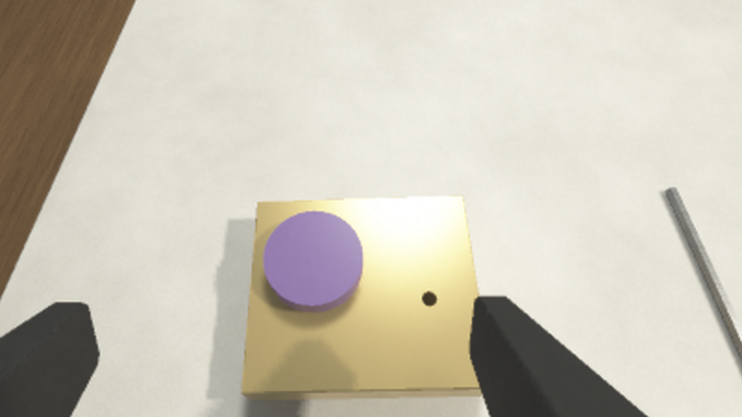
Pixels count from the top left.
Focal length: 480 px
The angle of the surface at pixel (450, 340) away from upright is 90°.
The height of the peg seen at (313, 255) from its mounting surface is 0.8 cm.
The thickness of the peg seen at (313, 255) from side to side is 3.1 cm.
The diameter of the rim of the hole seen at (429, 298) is 0.5 cm.
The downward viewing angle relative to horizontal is 63°.
